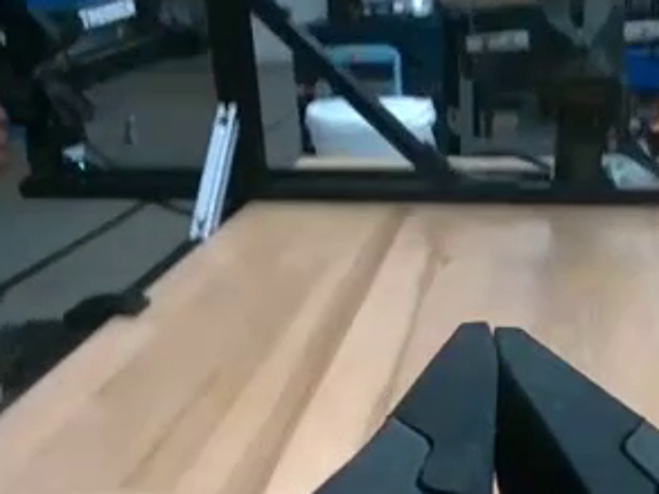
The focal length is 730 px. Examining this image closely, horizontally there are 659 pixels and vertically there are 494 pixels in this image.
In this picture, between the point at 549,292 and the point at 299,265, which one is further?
the point at 299,265

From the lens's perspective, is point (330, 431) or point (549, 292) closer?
point (330, 431)

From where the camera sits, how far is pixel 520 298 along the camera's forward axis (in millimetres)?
544

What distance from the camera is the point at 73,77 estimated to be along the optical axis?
0.86 meters

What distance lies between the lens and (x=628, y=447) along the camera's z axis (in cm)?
6.6

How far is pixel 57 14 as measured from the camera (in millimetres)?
816

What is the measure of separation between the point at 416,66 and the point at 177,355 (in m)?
2.45

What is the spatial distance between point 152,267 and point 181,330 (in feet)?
0.46

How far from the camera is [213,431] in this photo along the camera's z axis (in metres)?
0.42

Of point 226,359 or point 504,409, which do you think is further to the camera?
point 226,359

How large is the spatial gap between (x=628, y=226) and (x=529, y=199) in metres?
0.11

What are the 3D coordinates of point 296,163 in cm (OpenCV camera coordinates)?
(-3.8, -10.6, 93.2)

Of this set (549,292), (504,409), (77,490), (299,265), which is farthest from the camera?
(299,265)

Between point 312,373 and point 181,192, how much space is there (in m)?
0.46

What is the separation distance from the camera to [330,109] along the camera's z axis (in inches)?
101.75

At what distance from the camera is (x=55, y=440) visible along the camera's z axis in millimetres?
435

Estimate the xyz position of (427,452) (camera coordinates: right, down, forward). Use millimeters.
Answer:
(9, 19, 67)

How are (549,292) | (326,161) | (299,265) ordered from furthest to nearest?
1. (326,161)
2. (299,265)
3. (549,292)

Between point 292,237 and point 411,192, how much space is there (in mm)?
151

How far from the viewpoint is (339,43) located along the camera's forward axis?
2.83 metres

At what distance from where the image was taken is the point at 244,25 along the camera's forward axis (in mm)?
763

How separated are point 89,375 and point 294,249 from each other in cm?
23.6

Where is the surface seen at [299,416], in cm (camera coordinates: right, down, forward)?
(-1.6, 9.8, 43.2)
